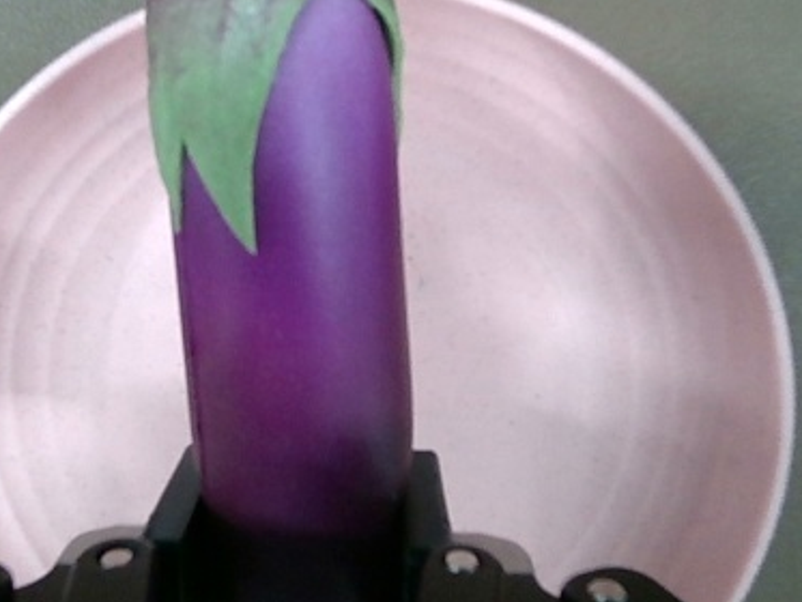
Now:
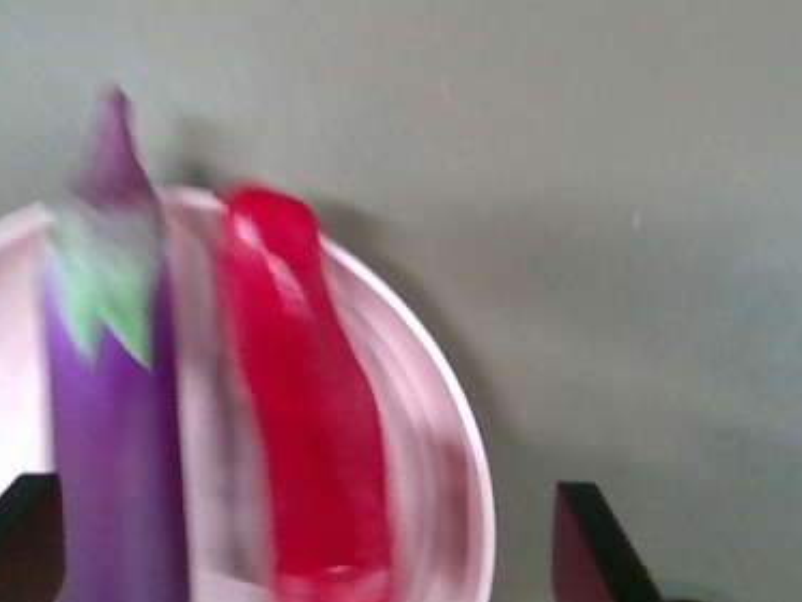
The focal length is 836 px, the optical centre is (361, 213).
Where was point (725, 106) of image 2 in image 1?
out of view
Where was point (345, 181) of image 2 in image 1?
out of view
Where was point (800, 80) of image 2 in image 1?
out of view
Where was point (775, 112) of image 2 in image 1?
out of view
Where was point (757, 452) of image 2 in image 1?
out of view
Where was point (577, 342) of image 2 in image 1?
out of view
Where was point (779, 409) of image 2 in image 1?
out of view
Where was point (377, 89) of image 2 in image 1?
out of view
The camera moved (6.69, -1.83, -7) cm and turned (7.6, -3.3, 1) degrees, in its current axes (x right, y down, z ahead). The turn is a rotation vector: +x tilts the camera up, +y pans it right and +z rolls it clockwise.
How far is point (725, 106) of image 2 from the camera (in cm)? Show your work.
Same point in image 1: out of view, so can't triangulate
Depth: about 25.7 cm
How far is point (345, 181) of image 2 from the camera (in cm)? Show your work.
Same point in image 1: out of view, so can't triangulate
Depth: about 26.4 cm
